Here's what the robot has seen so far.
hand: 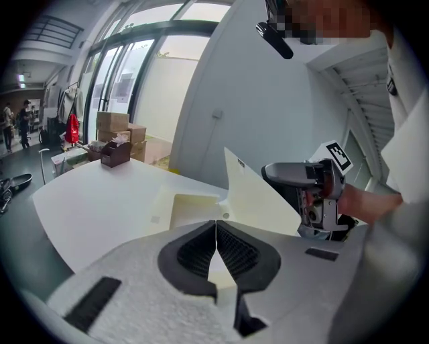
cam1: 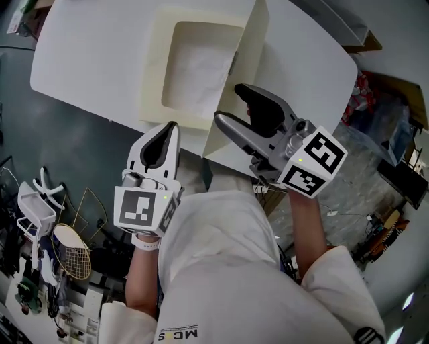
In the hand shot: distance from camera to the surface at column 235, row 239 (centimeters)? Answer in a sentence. Relative to the camera, the surface at column 235, row 239 sits at a depth of 7.4 centimetres.
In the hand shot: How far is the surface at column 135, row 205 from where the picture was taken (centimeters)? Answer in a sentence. The scene depth at the surface at column 135, row 205 is 29.0 centimetres.
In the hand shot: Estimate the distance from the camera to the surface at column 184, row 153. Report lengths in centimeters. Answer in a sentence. The estimated depth of the surface at column 184, row 153 from the camera is 107.4 centimetres.
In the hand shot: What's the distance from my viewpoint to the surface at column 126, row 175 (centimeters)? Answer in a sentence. The image puts the surface at column 126, row 175 at a depth of 40.4 centimetres.
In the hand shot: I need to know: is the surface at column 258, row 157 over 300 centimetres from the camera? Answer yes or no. No
